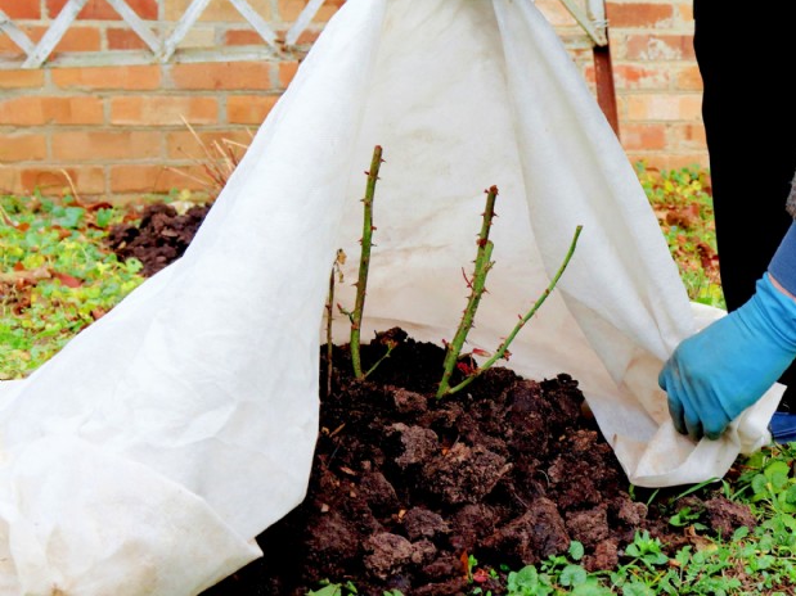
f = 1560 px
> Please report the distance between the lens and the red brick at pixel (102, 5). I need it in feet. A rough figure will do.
around 10 ft
